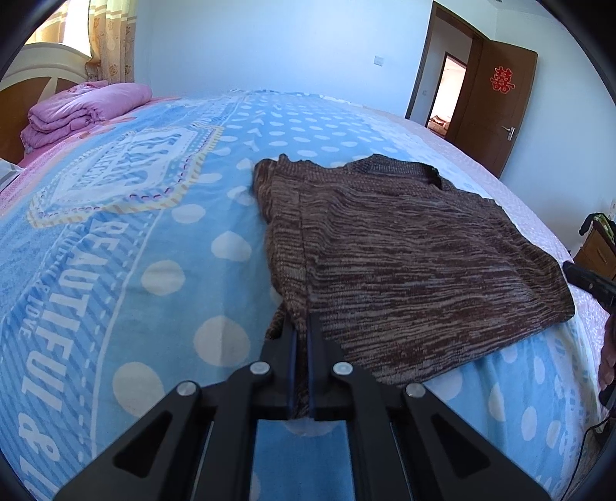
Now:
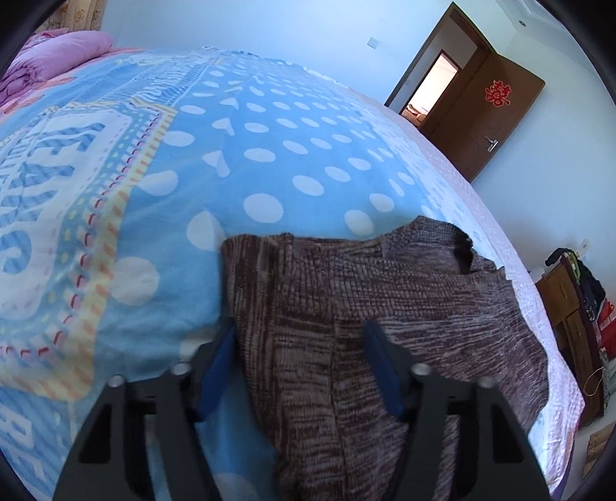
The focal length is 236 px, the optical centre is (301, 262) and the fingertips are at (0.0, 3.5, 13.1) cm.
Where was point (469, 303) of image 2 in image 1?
[426, 194]
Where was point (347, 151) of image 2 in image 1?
[341, 139]
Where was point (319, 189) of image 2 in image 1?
[314, 154]
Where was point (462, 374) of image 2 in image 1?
[417, 224]
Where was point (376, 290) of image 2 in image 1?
[337, 177]
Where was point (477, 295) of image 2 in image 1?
[435, 192]
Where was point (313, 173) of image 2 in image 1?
[312, 149]
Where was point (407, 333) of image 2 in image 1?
[361, 196]
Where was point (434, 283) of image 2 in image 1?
[389, 182]
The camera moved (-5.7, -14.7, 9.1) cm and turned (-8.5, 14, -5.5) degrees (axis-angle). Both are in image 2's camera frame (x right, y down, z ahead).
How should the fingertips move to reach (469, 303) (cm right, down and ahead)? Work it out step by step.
In image 1: (426, 194)
Lens distortion: too large to triangulate
Depth: about 17.9 cm
Right of the camera: about 15.9 cm
Down from the camera: about 3.8 cm
From the fingertips = (right, down, depth) - fingertips = (15.9, 3.8, 17.9) - (0.0, 3.5, 13.1) = (15.9, 0.3, 4.8) cm
Between the fingers? no
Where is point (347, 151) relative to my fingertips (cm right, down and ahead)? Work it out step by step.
In image 1: (341, 139)
Lens distortion: too large to triangulate
Depth: about 29.2 cm
Right of the camera: about 6.3 cm
Down from the camera: about -15.2 cm
From the fingertips = (right, down, depth) - fingertips = (6.3, -15.2, 29.2) - (0.0, 3.5, 13.1) = (6.3, -18.7, 16.1) cm
Between the fingers? no
